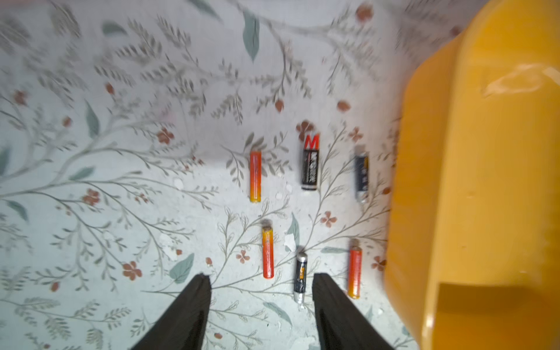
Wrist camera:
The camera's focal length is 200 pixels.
Looking at this frame, how far are the fingertips from the black battery located at (x=300, y=276) (inches)?
=> approximately 3.9 inches
